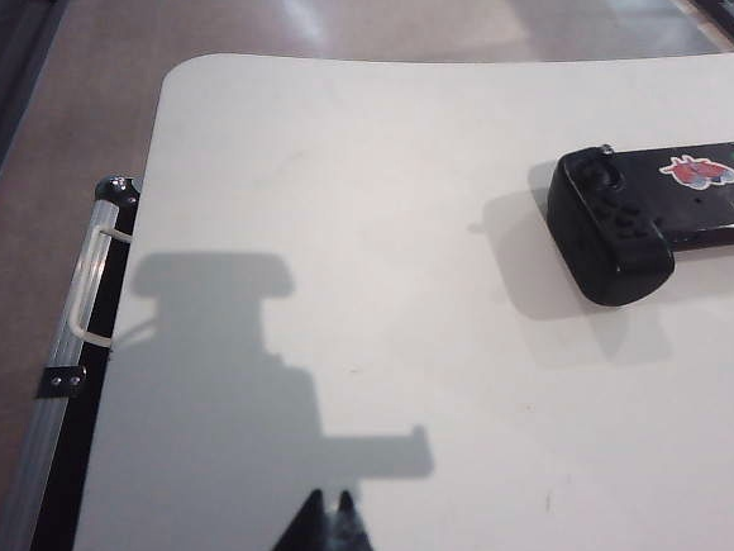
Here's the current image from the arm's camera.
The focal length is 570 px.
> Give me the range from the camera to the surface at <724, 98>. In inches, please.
Its depth is about 19.2 in.
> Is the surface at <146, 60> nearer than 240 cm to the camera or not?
yes
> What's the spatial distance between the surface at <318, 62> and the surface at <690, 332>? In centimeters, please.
36.1 cm
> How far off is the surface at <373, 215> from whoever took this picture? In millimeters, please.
I'd estimate 388 mm.
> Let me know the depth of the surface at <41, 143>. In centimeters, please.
154.7 cm from the camera.
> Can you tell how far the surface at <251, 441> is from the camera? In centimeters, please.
I'd estimate 28.5 cm.
